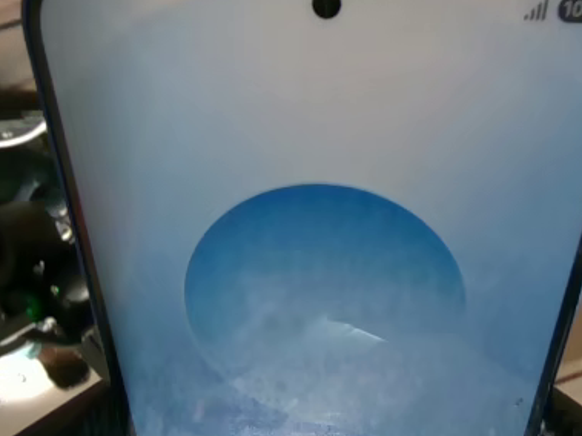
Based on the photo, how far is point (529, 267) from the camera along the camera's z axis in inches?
2.95

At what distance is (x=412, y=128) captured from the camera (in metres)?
0.069

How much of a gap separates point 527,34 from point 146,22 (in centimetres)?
4.9

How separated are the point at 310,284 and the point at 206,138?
1.10 inches

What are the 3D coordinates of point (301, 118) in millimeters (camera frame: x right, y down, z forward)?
(2, -14, 70)

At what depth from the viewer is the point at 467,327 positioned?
0.080 m

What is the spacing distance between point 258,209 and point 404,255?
24mm

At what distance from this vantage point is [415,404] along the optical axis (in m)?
0.087

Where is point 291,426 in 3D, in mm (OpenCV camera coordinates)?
(0, 39, 93)

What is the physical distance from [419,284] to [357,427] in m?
0.033

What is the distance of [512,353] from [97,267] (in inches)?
2.76

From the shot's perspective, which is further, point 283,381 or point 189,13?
point 283,381

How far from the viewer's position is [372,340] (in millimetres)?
83

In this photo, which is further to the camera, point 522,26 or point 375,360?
point 375,360

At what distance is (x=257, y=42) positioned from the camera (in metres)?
0.067

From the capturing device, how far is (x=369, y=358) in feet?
0.278

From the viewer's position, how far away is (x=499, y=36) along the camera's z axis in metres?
0.063

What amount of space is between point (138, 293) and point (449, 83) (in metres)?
0.058

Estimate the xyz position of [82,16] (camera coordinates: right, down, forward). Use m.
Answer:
(-0.027, -0.026, 0.067)

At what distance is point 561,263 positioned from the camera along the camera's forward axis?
7.4 centimetres

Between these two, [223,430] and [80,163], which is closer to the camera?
[80,163]
